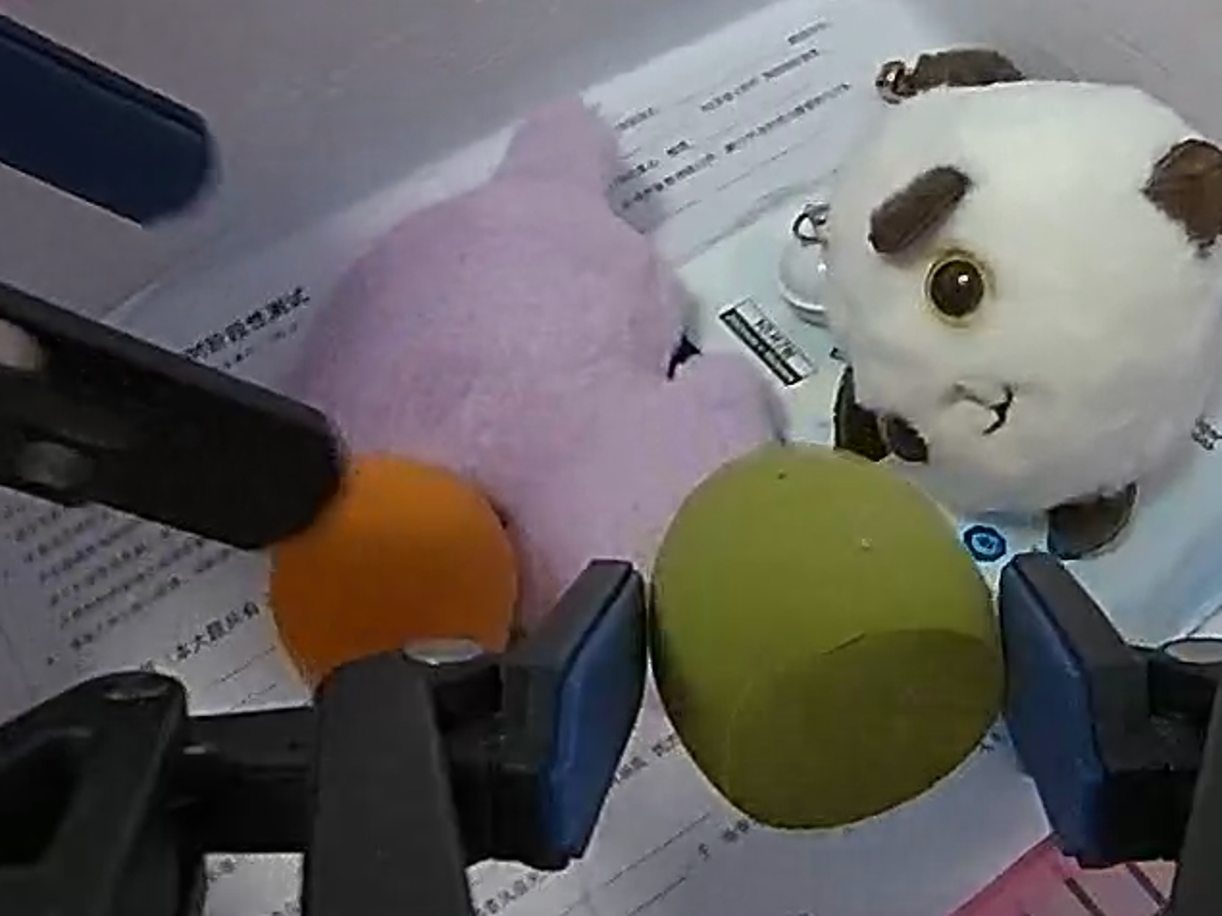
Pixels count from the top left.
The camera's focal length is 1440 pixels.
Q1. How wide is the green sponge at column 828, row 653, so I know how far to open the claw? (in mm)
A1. 34 millimetres

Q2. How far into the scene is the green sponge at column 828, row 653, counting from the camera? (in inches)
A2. 5.2 inches

